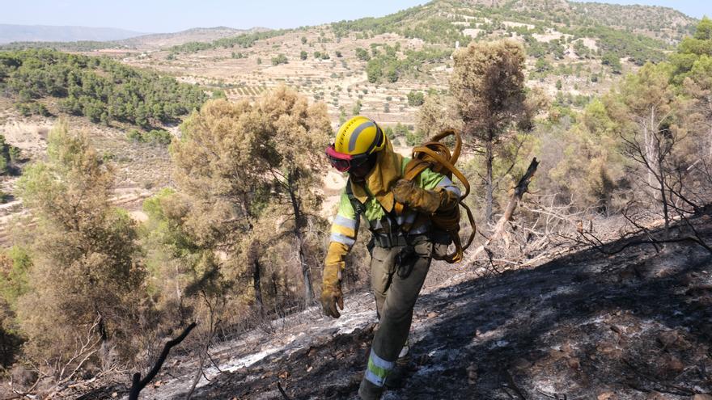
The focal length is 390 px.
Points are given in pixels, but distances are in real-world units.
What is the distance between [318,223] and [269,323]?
6.14 meters

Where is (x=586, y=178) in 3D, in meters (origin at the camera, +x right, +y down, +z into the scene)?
(10.24, -0.97, 17.28)

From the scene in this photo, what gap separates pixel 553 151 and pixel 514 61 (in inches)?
463

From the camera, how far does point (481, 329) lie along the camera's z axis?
3.28 metres

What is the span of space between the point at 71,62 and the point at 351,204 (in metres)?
75.4

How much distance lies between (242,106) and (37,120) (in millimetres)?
48129

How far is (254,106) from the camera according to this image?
11.5m

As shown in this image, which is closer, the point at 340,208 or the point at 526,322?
the point at 340,208

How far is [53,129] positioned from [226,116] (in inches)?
158

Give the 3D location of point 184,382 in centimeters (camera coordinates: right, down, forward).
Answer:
(-203, 216, 461)

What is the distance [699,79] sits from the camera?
54.1ft

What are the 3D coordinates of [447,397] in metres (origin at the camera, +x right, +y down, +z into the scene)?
(0.56, 1.20, 2.37)

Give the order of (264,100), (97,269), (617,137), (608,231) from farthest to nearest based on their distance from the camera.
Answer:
1. (617,137)
2. (264,100)
3. (97,269)
4. (608,231)

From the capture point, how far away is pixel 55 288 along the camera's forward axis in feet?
29.9

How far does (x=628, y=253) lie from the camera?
4270mm

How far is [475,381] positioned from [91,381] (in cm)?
472

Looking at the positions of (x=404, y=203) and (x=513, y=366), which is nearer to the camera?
(x=404, y=203)

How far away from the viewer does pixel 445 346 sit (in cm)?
313

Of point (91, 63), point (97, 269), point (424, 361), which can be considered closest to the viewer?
point (424, 361)

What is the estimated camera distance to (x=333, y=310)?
2.41m

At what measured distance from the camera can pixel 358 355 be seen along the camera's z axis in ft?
11.0

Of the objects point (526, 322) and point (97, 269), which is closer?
point (526, 322)

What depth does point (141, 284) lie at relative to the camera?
1168 cm
